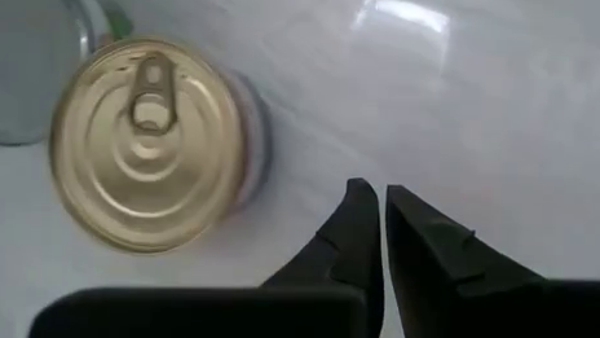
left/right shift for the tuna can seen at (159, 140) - left by 85 millimeters
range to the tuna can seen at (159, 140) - 169 millimeters
